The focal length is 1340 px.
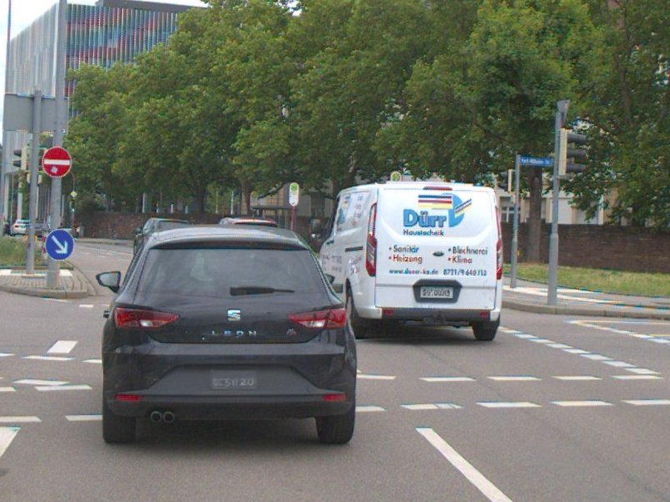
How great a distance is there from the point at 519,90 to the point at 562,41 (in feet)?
15.7

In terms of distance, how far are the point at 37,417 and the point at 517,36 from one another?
40.9 meters

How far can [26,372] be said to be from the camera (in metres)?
13.6

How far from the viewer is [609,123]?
69.9m

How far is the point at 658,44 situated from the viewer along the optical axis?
208 ft

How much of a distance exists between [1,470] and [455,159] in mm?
63148

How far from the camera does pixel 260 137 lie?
7895cm

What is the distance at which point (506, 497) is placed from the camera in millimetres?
7952

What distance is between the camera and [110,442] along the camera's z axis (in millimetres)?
8377

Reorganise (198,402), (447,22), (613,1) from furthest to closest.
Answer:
(447,22) > (613,1) > (198,402)

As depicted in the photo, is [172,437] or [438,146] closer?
[172,437]

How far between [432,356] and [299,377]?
8.04 metres

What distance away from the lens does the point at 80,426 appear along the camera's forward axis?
10.2m

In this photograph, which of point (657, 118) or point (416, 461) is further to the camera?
point (657, 118)

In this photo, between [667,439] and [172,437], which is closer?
[172,437]

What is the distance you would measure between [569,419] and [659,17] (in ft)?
179

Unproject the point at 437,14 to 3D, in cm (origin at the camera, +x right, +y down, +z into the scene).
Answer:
(567, -1247, 7424)

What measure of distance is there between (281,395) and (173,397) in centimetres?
66

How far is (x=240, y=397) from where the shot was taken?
817 cm

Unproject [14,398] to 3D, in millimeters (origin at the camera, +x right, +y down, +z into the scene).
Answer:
(-2811, 1235, 11641)

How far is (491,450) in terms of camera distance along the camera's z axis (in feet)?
31.0

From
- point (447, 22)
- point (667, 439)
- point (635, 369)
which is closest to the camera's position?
point (667, 439)

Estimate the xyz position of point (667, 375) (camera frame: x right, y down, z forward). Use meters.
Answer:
(3.54, 1.26, 14.62)
